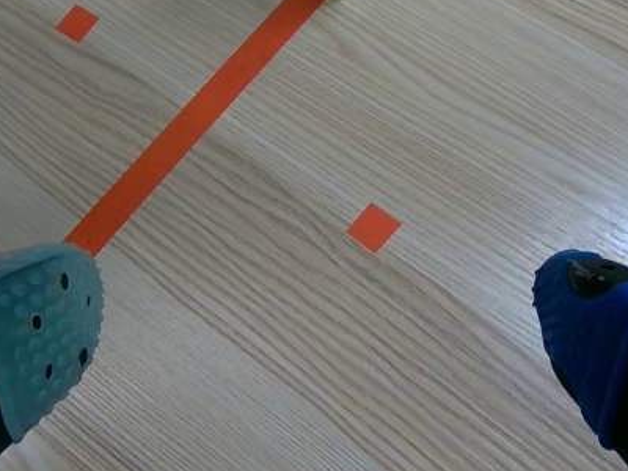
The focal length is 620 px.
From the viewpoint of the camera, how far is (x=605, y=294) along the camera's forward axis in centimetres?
9.1

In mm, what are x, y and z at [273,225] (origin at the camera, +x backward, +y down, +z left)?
(-314, -5, 20)

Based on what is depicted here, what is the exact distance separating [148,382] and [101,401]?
0.024 meters

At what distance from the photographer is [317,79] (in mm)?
339

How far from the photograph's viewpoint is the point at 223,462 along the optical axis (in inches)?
11.00

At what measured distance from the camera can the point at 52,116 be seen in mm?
359

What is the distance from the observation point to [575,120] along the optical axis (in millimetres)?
306

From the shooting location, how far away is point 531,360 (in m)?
0.270

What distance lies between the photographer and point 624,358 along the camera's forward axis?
0.087 meters

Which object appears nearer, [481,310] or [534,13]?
[481,310]

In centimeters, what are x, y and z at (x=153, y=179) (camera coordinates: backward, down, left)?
(-33.4, -2.9, 8.4)

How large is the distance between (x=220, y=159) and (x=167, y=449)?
14.7 centimetres

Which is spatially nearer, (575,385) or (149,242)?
(575,385)

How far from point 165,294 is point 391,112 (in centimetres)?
14.9

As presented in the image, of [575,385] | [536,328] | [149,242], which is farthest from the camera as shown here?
[149,242]

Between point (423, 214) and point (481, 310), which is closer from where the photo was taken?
point (481, 310)

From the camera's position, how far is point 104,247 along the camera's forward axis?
326 mm

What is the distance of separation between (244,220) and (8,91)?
16.6cm

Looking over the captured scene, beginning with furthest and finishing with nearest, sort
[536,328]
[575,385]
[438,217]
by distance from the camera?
[438,217], [536,328], [575,385]

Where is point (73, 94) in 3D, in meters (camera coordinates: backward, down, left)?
(-0.362, -0.079, 0.135)

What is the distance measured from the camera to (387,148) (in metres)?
0.318

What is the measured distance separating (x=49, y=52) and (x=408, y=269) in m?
0.247

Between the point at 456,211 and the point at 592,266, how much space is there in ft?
0.671
